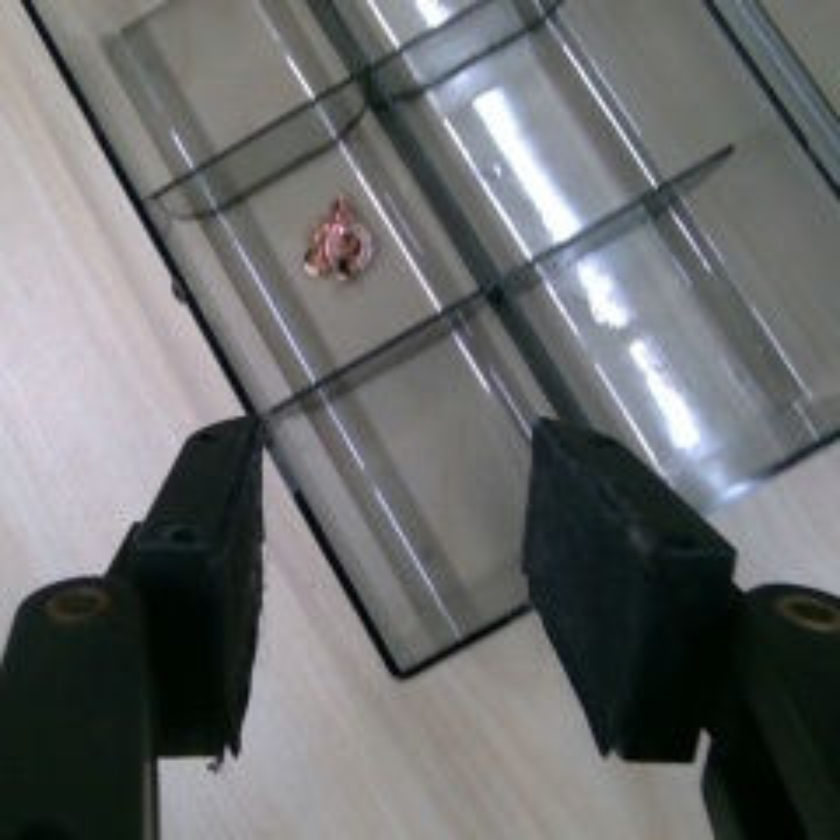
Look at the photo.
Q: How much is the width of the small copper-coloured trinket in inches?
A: 0.7 inches.
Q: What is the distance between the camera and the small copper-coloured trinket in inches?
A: 7.9 inches.
